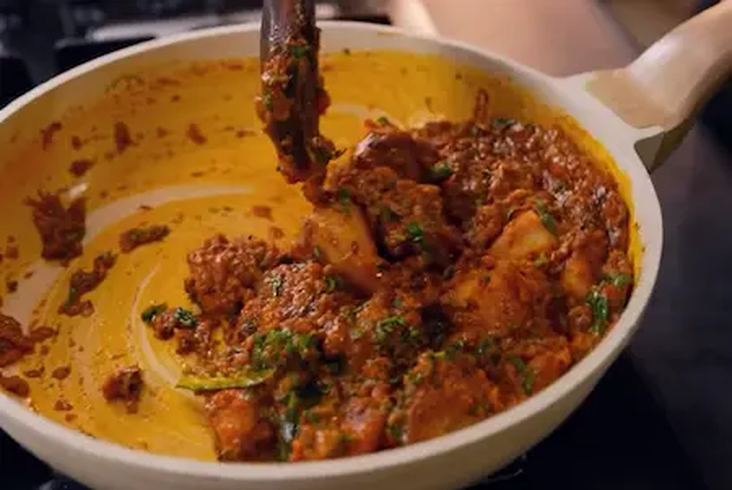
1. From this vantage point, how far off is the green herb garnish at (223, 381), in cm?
55.9
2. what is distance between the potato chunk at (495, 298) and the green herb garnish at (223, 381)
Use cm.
10.2
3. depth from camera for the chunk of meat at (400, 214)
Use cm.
60.0
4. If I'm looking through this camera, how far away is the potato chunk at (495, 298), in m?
0.564
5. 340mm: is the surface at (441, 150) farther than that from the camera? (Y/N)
Y
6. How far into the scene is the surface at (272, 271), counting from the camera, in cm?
60.5
